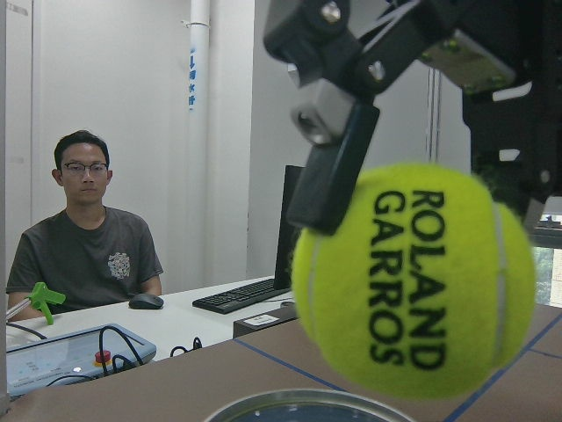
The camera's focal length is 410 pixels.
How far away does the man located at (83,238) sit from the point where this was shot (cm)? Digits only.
147.7
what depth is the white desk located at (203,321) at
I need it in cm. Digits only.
116.8
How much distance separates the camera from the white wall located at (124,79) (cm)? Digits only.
249.8
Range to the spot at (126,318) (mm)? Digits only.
1161
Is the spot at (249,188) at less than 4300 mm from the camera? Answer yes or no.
yes
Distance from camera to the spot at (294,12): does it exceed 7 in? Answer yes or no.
no
